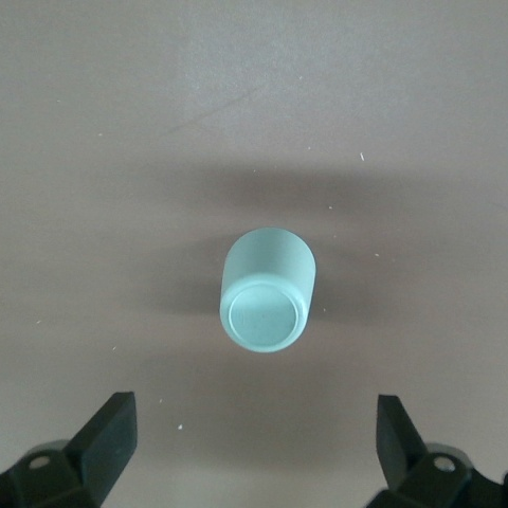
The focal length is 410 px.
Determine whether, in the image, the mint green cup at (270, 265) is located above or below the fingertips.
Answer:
above
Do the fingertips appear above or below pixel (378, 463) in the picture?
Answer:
above
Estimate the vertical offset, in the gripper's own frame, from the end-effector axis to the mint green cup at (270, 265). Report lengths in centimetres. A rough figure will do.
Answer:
4 centimetres up
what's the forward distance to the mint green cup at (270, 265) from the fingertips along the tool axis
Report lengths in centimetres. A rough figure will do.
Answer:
11 centimetres
